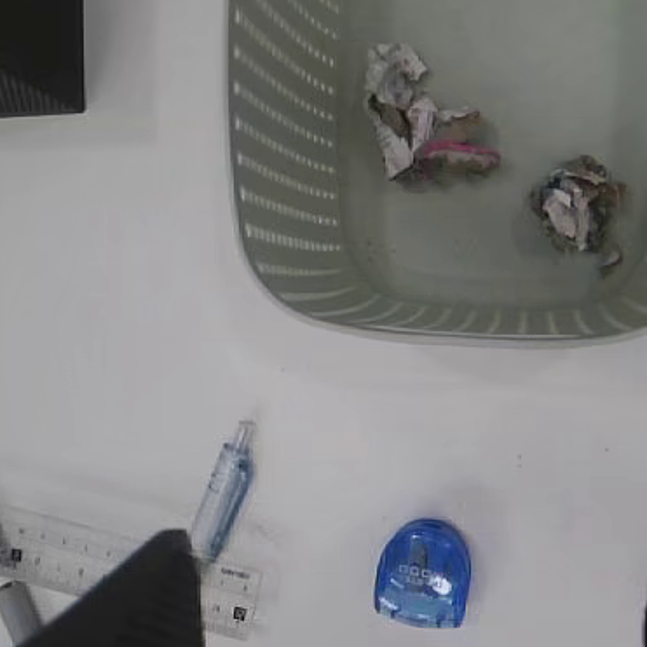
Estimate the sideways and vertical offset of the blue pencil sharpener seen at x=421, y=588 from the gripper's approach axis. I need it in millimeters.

right: 3 millimeters and down: 141 millimeters

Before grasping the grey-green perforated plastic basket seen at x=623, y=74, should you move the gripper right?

yes

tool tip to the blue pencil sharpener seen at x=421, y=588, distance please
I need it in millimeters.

219 millimeters

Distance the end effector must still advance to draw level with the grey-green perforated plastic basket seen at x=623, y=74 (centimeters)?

25.0 centimeters

